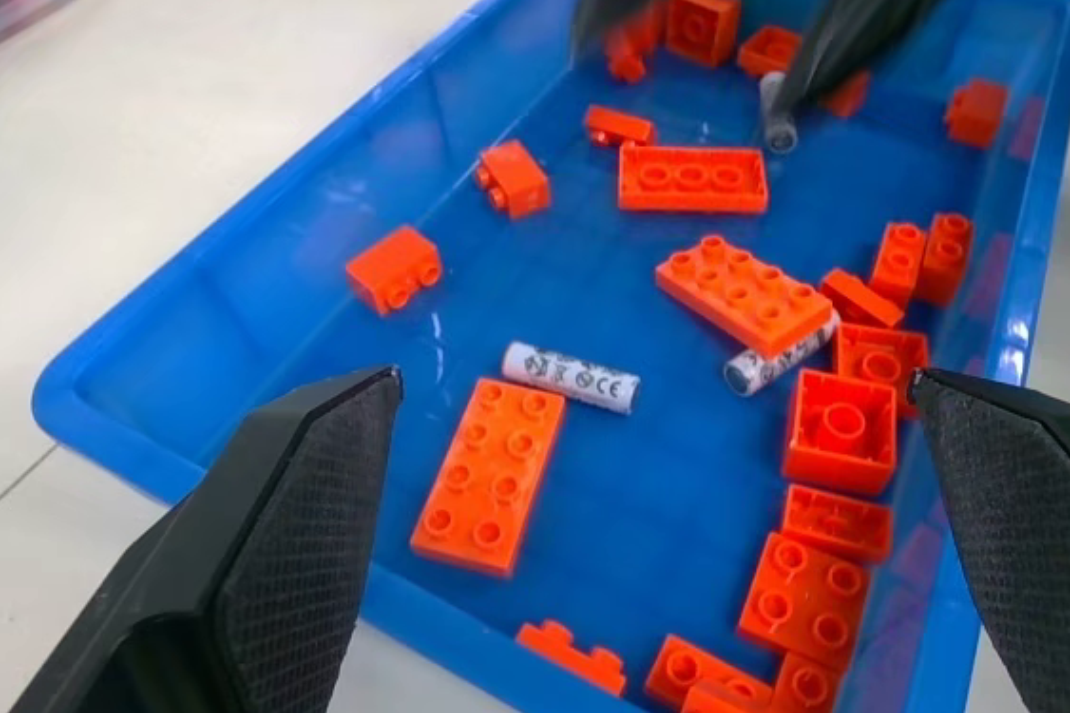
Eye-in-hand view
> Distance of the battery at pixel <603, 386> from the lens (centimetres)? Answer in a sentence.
Relative to the camera, the battery at pixel <603, 386> sits at a depth of 23.3 centimetres.
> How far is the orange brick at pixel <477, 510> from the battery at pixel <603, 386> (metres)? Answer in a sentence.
The distance from the orange brick at pixel <477, 510> to the battery at pixel <603, 386> is 0.054 metres.
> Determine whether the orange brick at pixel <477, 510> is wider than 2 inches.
No
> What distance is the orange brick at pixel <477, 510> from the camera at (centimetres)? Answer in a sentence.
The z-distance from the camera to the orange brick at pixel <477, 510> is 20.9 centimetres.
